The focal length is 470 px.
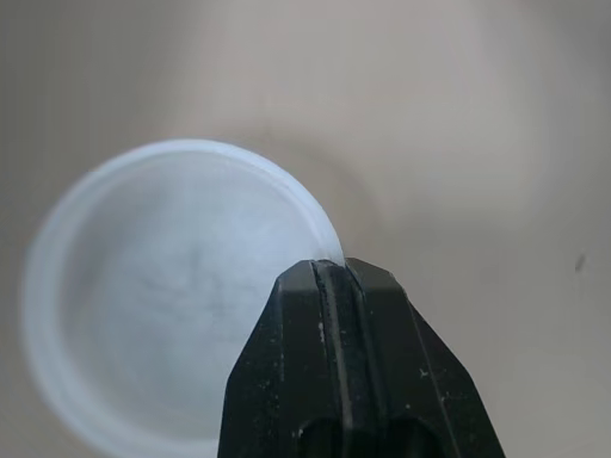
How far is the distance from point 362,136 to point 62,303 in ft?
0.23

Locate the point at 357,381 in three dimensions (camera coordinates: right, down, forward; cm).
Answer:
(0.7, 2.0, 6.1)

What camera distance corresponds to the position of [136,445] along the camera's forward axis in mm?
92

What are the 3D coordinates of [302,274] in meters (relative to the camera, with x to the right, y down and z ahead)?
(-0.001, 0.009, 0.090)

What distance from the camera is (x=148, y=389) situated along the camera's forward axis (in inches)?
3.97

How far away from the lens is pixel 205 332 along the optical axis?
10.4 cm

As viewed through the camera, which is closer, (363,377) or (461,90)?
(363,377)

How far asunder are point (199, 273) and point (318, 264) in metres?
0.03

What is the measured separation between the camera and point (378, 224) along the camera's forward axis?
9.6cm

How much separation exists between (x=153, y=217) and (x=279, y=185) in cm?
2.9

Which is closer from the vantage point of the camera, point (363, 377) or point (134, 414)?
point (363, 377)

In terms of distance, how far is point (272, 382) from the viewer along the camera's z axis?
2.41 inches

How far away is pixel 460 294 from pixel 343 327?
1.40 inches

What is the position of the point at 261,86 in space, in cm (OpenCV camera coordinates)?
(-0.9, -3.0, 9.9)

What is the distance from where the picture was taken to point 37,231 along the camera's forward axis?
92 millimetres

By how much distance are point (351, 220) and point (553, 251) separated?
43mm

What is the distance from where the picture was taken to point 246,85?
0.10m

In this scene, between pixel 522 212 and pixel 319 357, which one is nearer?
pixel 319 357

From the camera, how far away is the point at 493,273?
96mm

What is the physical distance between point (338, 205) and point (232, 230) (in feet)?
0.08

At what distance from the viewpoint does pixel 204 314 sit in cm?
10.4
